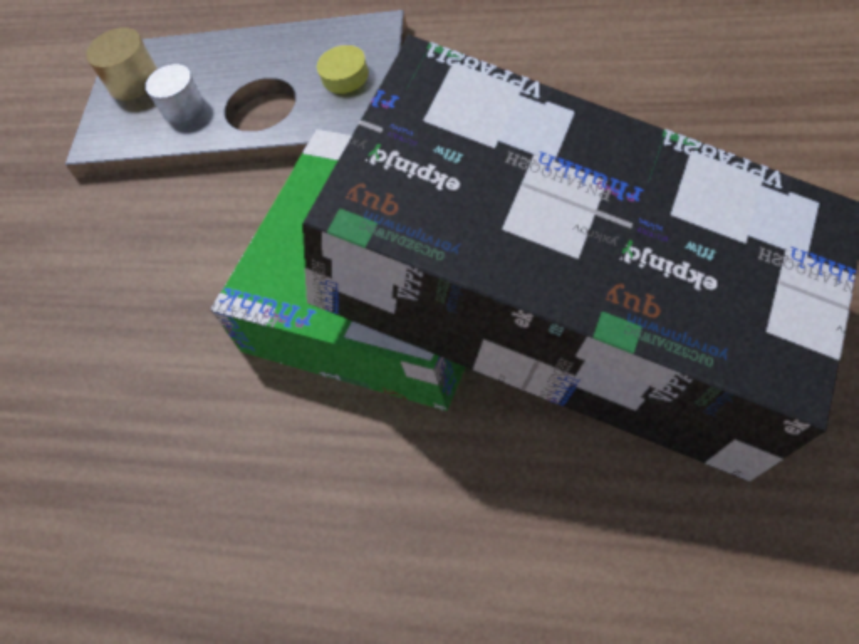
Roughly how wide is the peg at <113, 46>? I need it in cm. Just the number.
2.4
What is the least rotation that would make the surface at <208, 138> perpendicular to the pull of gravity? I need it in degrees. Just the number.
0
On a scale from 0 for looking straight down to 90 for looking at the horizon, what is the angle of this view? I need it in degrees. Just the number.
34
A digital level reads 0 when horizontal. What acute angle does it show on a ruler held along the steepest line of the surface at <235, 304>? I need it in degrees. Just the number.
0
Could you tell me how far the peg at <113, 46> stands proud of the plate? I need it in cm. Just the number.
1.9
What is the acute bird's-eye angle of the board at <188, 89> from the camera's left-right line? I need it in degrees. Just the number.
3
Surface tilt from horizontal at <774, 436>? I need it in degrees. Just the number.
90
